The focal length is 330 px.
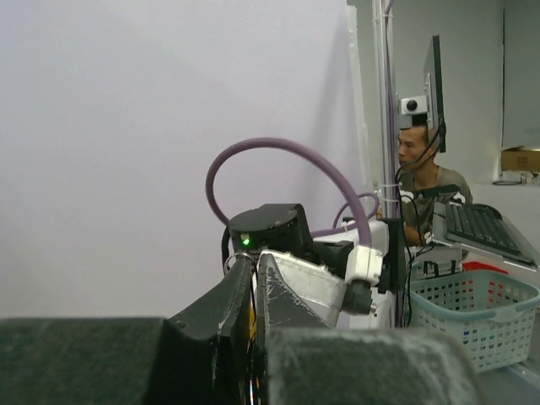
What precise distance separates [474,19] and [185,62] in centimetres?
233.7

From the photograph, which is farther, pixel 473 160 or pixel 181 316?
pixel 473 160

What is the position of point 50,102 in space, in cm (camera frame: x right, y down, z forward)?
(-41.4, -19.0, 60.0)

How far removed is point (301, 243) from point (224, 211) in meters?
0.490

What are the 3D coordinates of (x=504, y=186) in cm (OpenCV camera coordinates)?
(156.5, -12.6, 221.0)

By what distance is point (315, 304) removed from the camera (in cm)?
16.0

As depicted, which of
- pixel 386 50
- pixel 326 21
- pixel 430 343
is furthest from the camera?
pixel 326 21

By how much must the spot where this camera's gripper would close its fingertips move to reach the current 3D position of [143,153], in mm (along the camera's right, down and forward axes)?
(-254, -128, 509)

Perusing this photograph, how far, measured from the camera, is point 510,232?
2.295 feet

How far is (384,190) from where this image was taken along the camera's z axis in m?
0.729

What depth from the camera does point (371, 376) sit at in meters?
0.031

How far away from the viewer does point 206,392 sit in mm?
54

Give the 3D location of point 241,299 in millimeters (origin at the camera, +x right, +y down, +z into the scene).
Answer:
(-9, 26, 92)

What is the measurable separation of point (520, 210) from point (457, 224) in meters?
1.907

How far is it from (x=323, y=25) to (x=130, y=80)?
1.460ft

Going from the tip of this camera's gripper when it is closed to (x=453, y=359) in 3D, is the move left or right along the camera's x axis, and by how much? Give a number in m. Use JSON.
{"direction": "right", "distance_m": 0.026}

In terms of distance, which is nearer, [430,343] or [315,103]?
[430,343]

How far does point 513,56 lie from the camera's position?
220.8 cm

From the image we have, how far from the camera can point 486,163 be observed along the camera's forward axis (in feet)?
7.639

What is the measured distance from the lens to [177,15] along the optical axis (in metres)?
0.656

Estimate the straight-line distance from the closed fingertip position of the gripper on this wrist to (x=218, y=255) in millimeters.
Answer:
592

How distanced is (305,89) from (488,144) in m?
2.149

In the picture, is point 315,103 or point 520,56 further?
point 520,56

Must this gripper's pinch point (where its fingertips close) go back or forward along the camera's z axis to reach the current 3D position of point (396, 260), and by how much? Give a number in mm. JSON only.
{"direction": "forward", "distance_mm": 359}

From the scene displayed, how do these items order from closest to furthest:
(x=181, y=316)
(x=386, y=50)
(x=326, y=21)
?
(x=181, y=316) < (x=386, y=50) < (x=326, y=21)

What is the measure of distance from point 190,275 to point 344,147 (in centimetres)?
46.5

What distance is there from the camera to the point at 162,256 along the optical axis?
0.685m
